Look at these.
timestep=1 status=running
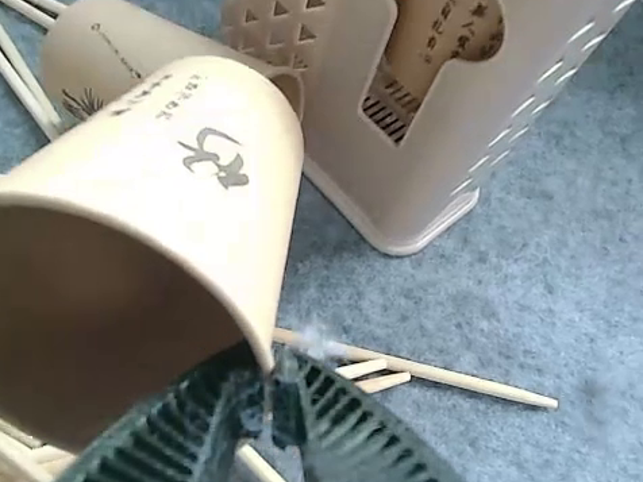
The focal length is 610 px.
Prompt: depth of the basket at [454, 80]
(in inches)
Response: 7.7 inches

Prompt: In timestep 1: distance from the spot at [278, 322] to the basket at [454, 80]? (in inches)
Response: 4.6 inches

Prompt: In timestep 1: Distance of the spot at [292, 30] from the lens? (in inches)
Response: 9.6 inches

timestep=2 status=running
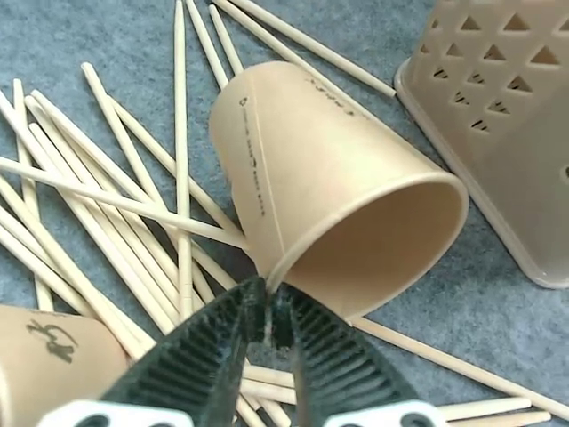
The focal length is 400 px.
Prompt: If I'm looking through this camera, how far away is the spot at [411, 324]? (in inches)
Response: 7.4 inches

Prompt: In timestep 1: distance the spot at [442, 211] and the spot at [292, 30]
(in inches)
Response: 3.9 inches

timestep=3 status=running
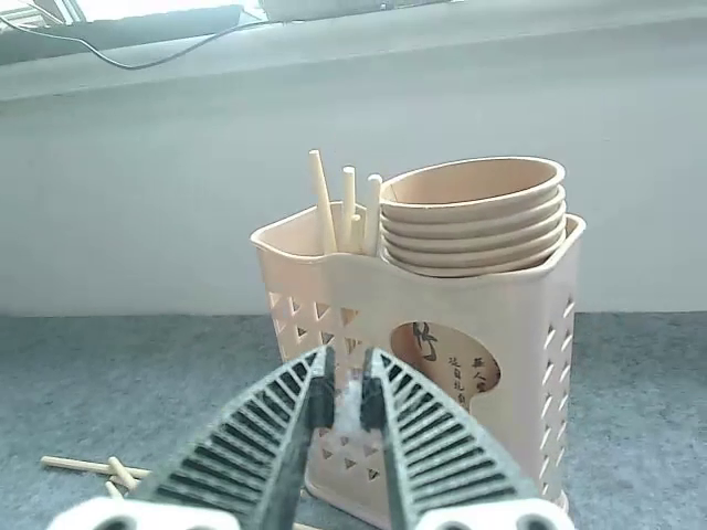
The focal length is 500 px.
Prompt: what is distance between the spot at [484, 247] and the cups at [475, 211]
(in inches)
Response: 0.5 inches

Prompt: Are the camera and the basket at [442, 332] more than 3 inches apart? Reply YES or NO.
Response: YES

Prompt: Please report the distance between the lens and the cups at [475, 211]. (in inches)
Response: 6.6 inches

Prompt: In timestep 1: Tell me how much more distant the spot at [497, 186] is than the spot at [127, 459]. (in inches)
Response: 8.9 inches

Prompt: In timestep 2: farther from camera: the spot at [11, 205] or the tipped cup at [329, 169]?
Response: the spot at [11, 205]

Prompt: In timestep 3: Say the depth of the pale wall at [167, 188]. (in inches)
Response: 20.2 inches

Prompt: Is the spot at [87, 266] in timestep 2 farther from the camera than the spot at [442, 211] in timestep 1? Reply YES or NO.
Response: NO

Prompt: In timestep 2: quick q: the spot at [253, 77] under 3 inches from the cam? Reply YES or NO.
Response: NO

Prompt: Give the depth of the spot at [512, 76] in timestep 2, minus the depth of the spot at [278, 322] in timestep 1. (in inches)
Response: -3.8 inches

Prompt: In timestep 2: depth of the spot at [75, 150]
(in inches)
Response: 7.9 inches

